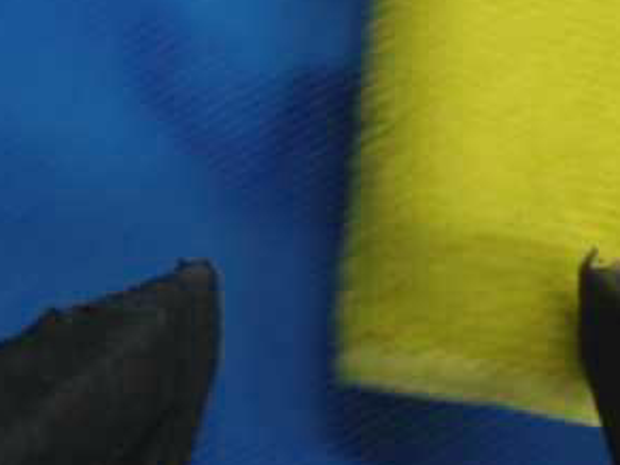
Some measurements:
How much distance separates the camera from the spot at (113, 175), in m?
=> 0.177 meters.
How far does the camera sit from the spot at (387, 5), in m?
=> 0.176 meters.
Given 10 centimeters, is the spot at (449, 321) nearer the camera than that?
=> Nope.
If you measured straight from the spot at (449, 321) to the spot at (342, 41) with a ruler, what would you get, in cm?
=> 4.2 centimeters.
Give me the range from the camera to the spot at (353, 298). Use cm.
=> 16.9 centimeters.
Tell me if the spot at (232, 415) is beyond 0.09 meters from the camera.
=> Yep.
